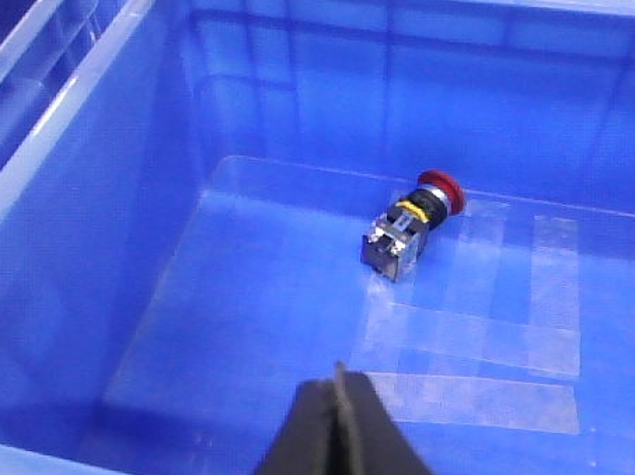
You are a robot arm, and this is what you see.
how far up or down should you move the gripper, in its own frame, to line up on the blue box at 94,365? 13.6 cm down
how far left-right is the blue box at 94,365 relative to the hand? 13.6 cm left
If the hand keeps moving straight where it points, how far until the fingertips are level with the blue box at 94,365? 24.8 cm
